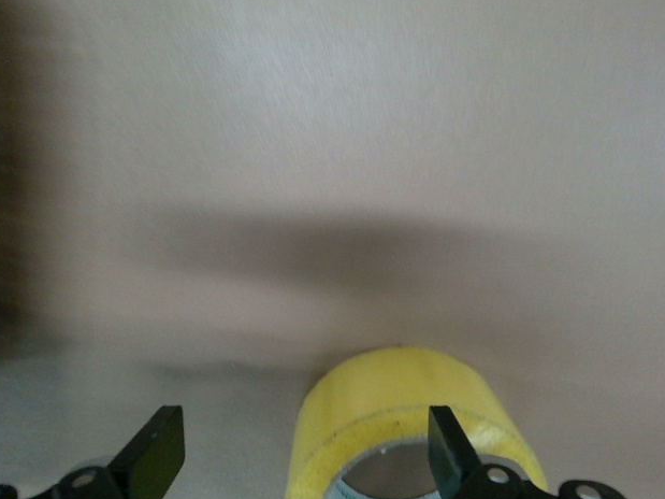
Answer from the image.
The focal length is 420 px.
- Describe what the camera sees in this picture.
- A yellow ring that looks like a roll of tape sits near the bottom of the view, with dark gripper fingers at the lower edge. Behind it is a plain, pale greyish surface with soft, blurry shadows across it. A dark brown blurred area runs along the left edge.
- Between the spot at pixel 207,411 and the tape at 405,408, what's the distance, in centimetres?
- 10.6 cm.
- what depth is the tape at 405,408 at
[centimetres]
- 15.4 cm.
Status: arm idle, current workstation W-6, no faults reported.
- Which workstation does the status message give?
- Workstation W-6
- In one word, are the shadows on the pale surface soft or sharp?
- Soft
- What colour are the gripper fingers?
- Black
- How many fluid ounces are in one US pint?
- One US pint is 16 US fluid ounces.
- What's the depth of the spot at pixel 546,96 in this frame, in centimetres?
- 17.4 cm.
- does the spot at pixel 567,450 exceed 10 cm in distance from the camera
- Yes.
